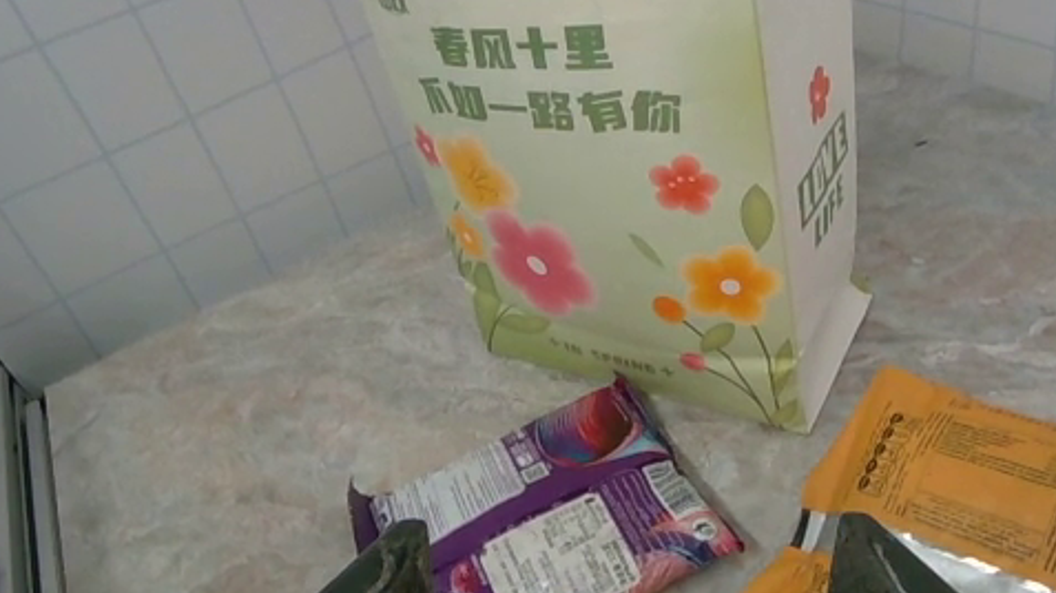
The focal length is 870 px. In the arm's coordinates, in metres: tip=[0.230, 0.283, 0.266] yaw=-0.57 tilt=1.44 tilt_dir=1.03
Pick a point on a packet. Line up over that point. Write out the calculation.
Packet: at (570, 521)
Spot straight below the gripper: below the image
Offset right in the image ~ -0.074 m
Offset up in the image ~ 0.193 m
Image right, in the arm's axes = (cos(yaw), sin(yaw)) = (cos(-0.57), sin(-0.57)) = (0.842, -0.540)
Image up, in the arm's axes = (-sin(yaw), cos(yaw)) = (0.540, 0.842)
Move = offset right * image right + offset up * image up = -0.074 * (0.842, -0.540) + 0.193 * (0.540, 0.842) = (0.042, 0.202) m
New position = tip + move = (0.230, 0.283) + (0.042, 0.202) = (0.272, 0.485) m
Distance to move = sqrt(0.042**2 + 0.202**2) = 0.206 m
Lined up before moving (within 0.02 m)? 0.206 >= 0.02, so no
